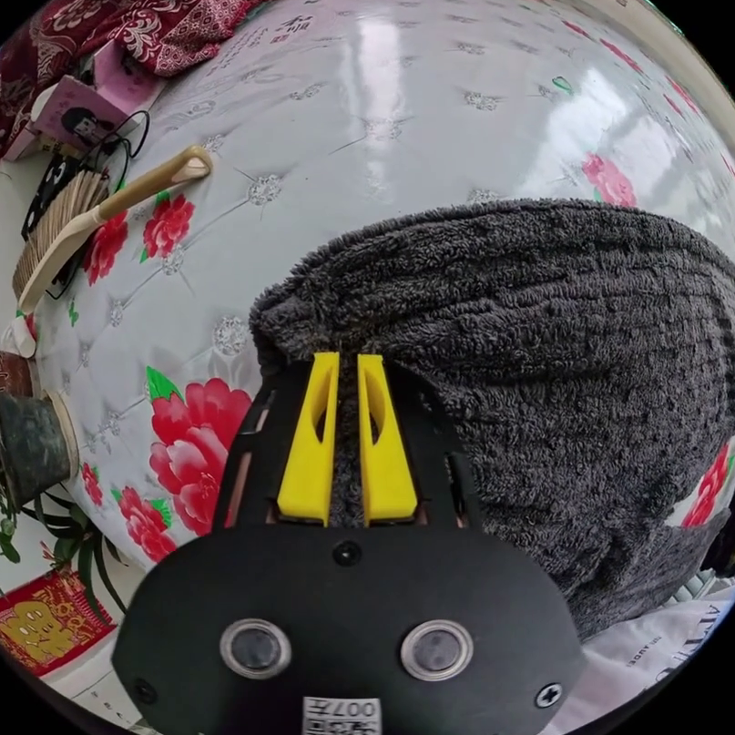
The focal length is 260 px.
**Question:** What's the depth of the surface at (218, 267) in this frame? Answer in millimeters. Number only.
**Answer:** 195

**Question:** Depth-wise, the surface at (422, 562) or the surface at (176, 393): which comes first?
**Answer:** surface at (422, 562)

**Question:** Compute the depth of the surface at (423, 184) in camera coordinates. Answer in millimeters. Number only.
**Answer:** 175

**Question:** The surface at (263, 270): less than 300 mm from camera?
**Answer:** yes

